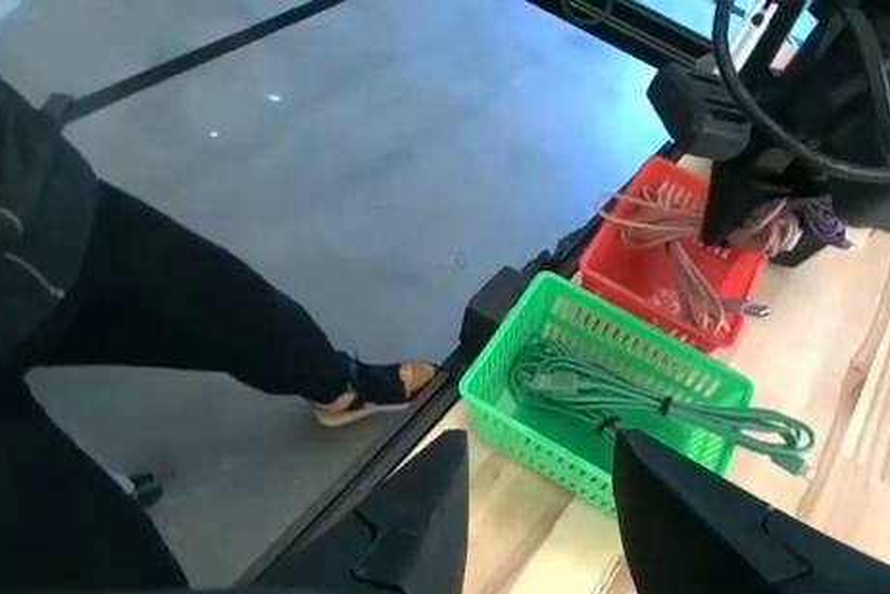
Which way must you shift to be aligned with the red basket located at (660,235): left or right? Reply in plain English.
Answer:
I'd say right.
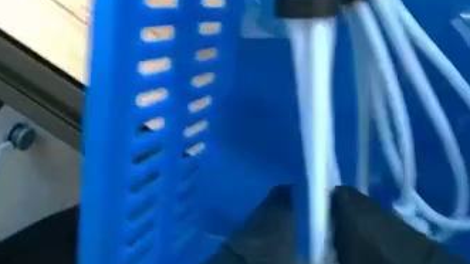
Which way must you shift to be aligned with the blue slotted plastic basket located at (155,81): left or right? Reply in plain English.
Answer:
I'd say left.
